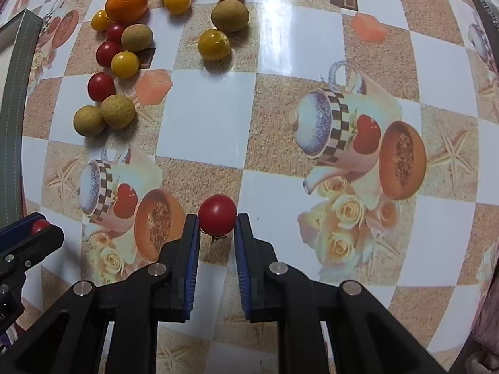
**Given the location of the small red tomato located at <218, 212>, what camera-frame translation (left/right, up/down, forward/back) would bring the yellow cherry tomato located at <178, 0> to it?**
Right: 31 millimetres, down: 151 millimetres, back: 46 millimetres.

**Is the small red tomato located at <218, 212> narrow enough to fit in a gripper that opens to 30 millimetres? (Y/N)**
Y.

